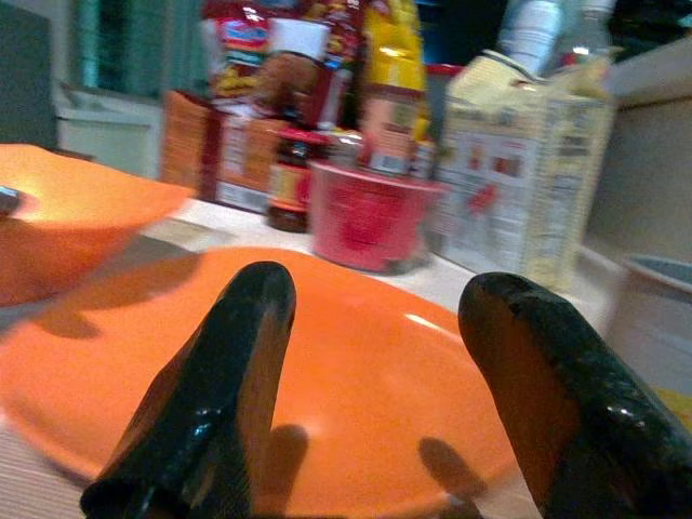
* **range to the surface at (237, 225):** 48.4 cm
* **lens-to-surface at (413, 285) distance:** 39.4 cm
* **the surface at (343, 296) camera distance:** 29.9 cm
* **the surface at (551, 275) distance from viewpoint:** 44.0 cm
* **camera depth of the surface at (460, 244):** 47.8 cm
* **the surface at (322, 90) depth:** 50.5 cm
